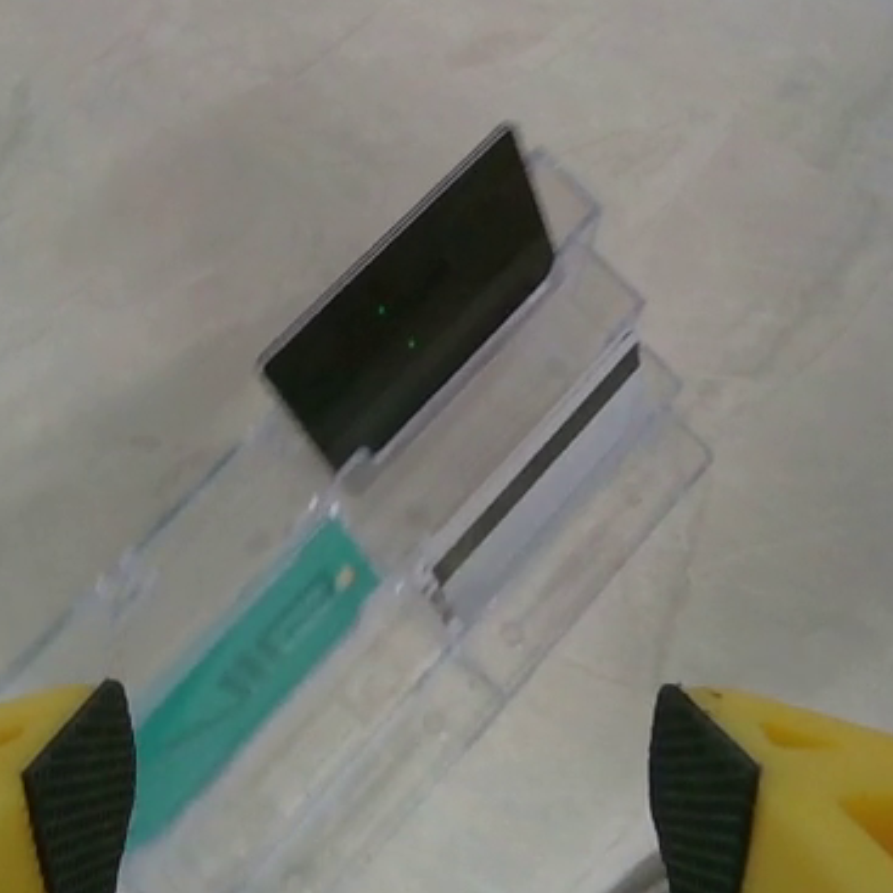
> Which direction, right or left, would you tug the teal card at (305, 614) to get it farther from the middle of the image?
left
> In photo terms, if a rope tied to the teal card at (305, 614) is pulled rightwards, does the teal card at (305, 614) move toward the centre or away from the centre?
toward the centre
